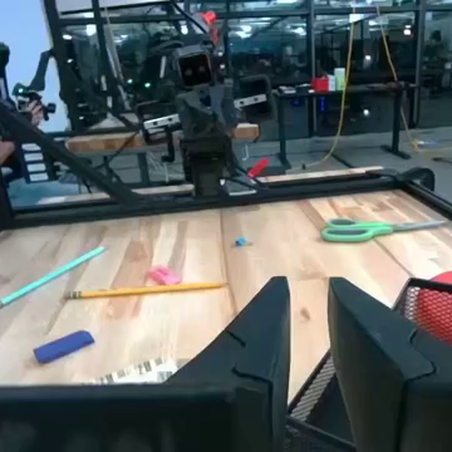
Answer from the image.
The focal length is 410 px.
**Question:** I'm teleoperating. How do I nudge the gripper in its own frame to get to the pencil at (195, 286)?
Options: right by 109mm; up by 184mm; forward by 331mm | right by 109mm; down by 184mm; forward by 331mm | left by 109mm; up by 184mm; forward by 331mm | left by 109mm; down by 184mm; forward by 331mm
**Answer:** left by 109mm; down by 184mm; forward by 331mm

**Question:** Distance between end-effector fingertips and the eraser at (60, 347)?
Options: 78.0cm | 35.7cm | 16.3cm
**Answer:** 35.7cm

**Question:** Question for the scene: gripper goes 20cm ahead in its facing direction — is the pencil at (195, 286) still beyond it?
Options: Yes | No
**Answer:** Yes

